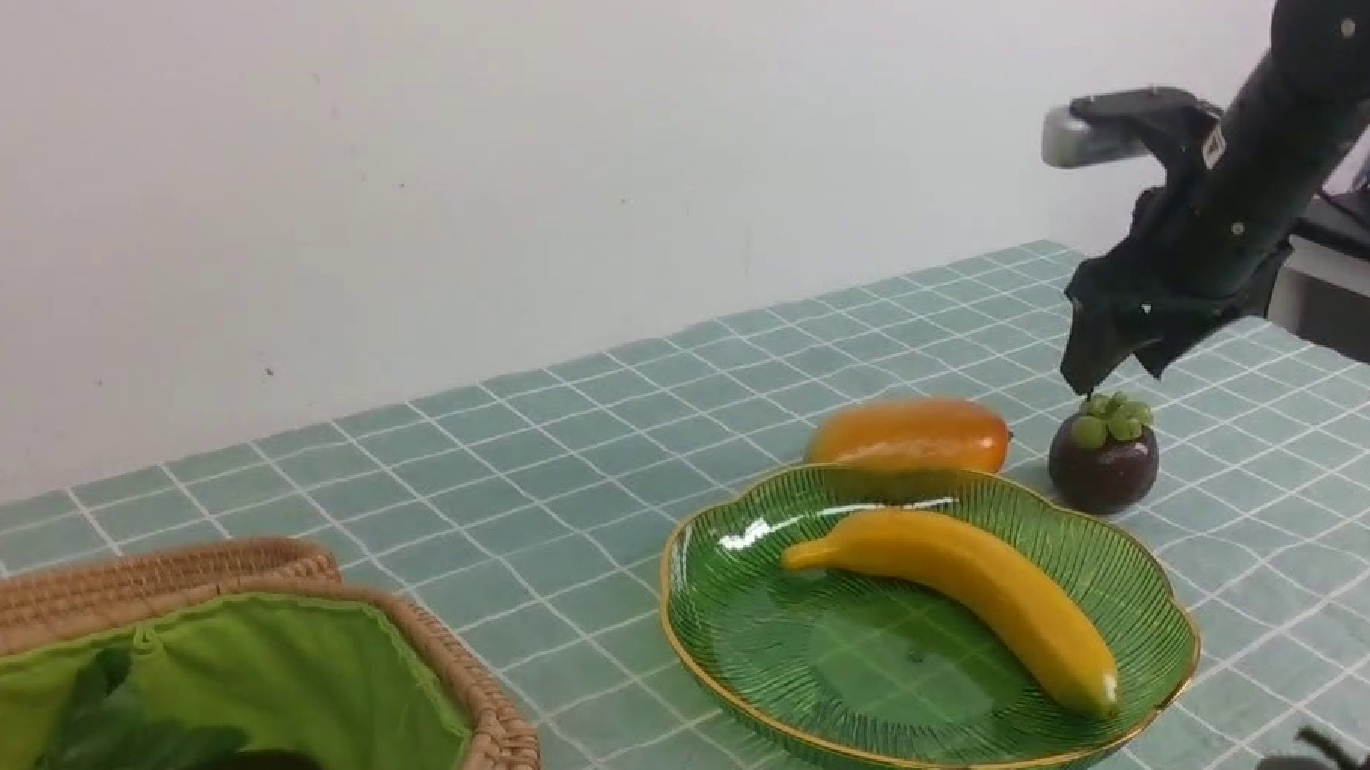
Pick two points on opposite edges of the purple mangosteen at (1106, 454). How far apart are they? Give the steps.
Actual size ≈ 6.2 cm
Opposite edges: (1048, 454), (1158, 454)
Size in the image = 1158 - 1048 = 110 px
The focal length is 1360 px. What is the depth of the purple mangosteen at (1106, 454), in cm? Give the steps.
Distance from the camera = focal length × actual size / size in the image = 1360 × 6.2 / 110 = 76.7 cm
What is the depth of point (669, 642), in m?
0.651
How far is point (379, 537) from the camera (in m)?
0.710
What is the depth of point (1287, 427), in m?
0.932
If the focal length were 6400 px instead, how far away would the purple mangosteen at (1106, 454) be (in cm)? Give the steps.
Distance from the camera = focal length × actual size / size in the image = 6400 × 6.2 / 110 = 360.7 cm
